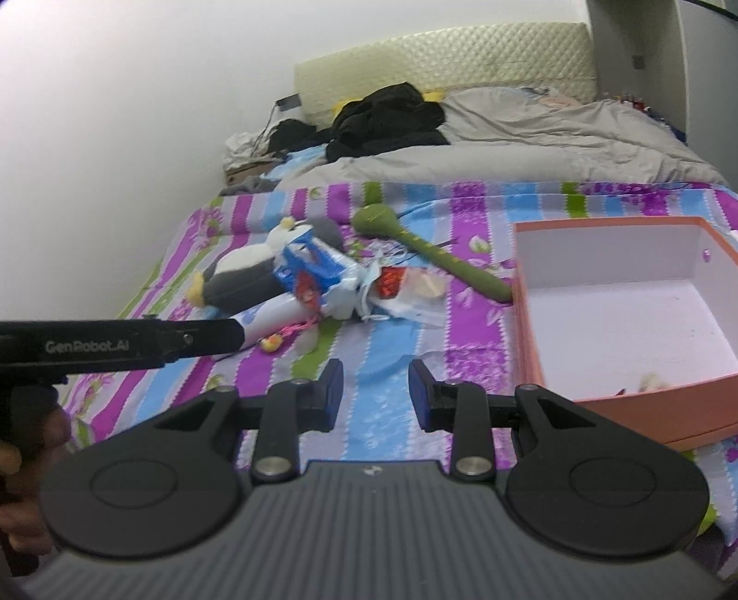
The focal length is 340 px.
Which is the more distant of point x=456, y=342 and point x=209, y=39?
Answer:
point x=209, y=39
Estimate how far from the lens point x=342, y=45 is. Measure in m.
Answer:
~1.71 meters
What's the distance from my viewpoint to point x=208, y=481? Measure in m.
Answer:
~0.05 meters
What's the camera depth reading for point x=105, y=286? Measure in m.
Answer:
~1.05 meters
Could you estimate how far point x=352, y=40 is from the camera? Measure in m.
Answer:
~1.69 meters
